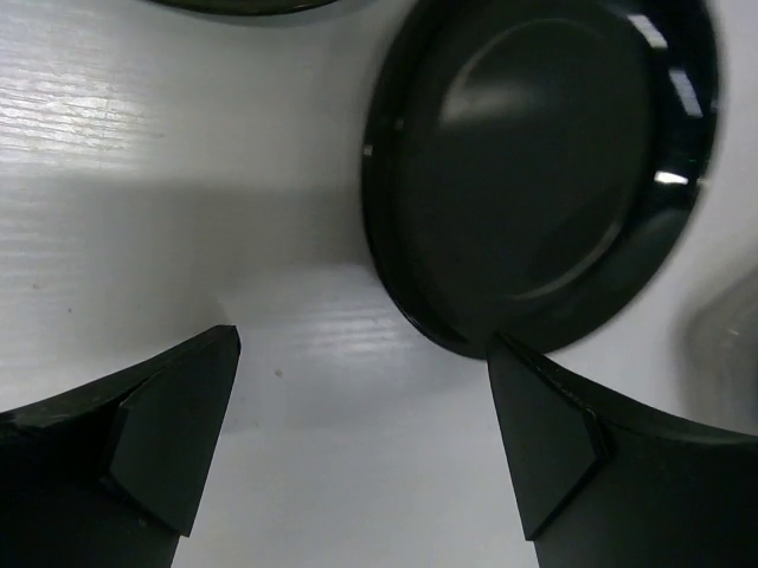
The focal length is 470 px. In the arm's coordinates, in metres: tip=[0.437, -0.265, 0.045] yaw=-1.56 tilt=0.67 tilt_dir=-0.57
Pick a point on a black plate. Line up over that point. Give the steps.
Black plate: pixel (538, 141)
Where the gripper would land: (334, 311)
Gap right in the picture ~ 0.078 m
Gap up in the picture ~ 0.060 m
Picture right, in the arm's axes = (cos(yaw), sin(yaw)) = (cos(-1.56), sin(-1.56)) = (0.011, -1.000)
Picture up, in the arm's axes = (-sin(yaw), cos(yaw)) = (1.000, 0.011)
Move = gap right * picture right + gap up * picture up = 0.078 * (0.011, -1.000) + 0.060 * (1.000, 0.011) = (0.061, -0.077) m
Target = tip + move = (0.437, -0.265) + (0.061, -0.077) = (0.498, -0.342) m
Length of the move = sqrt(0.061**2 + (-0.077)**2) = 0.098 m
Lined up before moving (within 0.02 m)? 0.098 >= 0.02, so no
